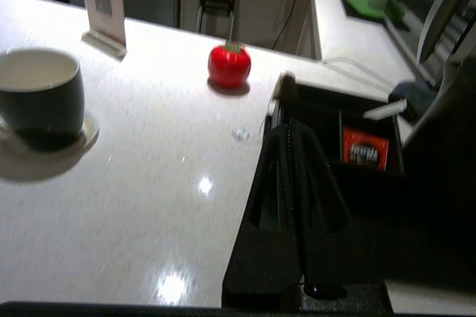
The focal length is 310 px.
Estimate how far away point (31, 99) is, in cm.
30.9
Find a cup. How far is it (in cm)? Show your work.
Position in the image: (41, 109)
Edges: (6, 123), (72, 57)
Apparent size = √((72 − 6)² + (123 − 57)²) = 93 px
True size ≈ 10.1 cm
Distance = focal length × true size ÷ apparent size = 310 × 10.1 ÷ 93 = 33.7 cm
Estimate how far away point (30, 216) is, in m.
0.311
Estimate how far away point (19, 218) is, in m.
0.307
